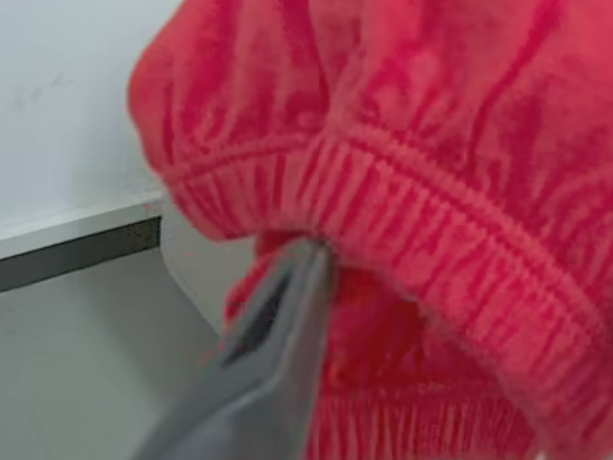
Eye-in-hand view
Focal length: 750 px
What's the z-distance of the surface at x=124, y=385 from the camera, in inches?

29.6 in

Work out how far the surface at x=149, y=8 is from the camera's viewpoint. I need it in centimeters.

69.3 cm

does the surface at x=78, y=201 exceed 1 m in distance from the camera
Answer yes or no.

no

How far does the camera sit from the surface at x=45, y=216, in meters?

0.767 m

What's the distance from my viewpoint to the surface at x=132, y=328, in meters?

0.806 m

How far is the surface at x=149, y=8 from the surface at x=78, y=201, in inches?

8.0 in

